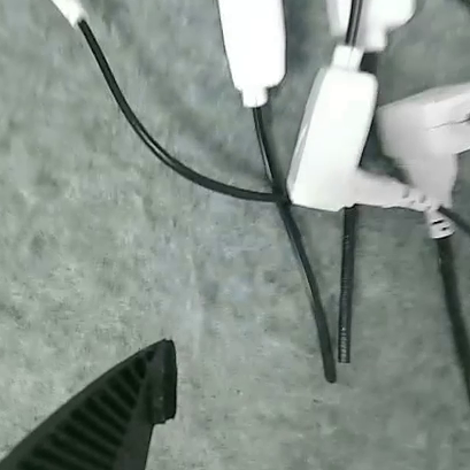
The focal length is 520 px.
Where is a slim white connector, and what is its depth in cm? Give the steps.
Position in the image: (253, 23)
Edges: (227, 54), (284, 49)
Size in the image = sqrt((284 - 227)**2 + (54 - 49)**2) = 57 px
Physical size ~ 2.1 cm
Depth = focal length * physical size / size in the image = 520 * 2.1 / 57 = 19.2 cm
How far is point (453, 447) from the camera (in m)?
0.254
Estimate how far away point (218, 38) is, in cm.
21.3
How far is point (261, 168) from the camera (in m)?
0.225
